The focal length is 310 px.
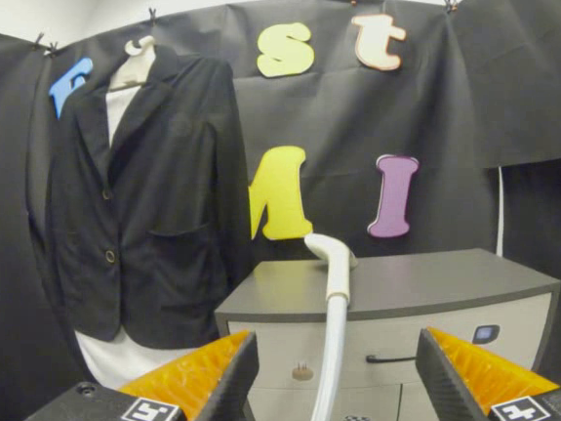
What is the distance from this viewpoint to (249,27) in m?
1.027

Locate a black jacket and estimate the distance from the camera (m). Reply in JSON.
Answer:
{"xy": [144, 197], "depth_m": 0.528}

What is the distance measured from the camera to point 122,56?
57.7cm

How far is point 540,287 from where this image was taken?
0.331 m

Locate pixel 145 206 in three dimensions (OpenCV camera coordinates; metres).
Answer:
(-0.243, -0.008, 0.526)

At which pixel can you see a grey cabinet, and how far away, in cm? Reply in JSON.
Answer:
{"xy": [391, 285], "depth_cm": 46.1}

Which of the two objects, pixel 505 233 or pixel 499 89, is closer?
pixel 499 89

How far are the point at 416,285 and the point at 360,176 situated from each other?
591 millimetres

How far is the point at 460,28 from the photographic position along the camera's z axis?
0.806 metres

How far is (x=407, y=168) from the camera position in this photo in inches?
37.58

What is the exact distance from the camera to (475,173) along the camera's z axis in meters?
0.897

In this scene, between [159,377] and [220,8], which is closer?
[159,377]

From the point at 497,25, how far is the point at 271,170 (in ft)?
2.956

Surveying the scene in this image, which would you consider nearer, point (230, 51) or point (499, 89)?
point (499, 89)

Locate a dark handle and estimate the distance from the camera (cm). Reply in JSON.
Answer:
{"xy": [378, 359], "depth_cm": 37.5}

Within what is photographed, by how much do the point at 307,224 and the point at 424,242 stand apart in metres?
0.399

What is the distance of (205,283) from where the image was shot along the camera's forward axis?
51.9 centimetres

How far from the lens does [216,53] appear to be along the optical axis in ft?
3.414

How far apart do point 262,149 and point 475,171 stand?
0.714 metres

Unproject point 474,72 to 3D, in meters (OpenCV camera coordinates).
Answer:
(0.628, -0.548, 0.815)
